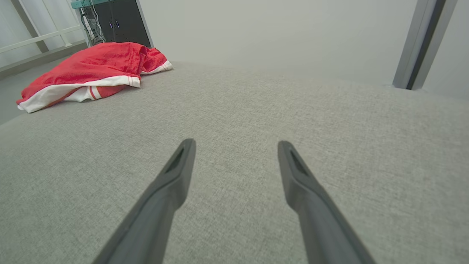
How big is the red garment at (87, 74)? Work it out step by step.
True size ≈ 26.1 cm
Edge pixels: (21, 94), (160, 53)
Size in the image = √((160 − 21)² + (94 − 53)²) = 145 px
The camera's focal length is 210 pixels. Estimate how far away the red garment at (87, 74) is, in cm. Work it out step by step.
Depth = focal length × true size / size in the image = 210 × 26.1 / 145 = 37.8 cm
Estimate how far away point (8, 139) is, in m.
0.29
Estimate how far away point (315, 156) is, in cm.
18.0
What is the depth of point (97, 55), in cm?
36.2
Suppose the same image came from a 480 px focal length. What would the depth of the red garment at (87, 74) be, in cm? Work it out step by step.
Depth = focal length × true size / size in the image = 480 × 26.1 / 145 = 86.4 cm
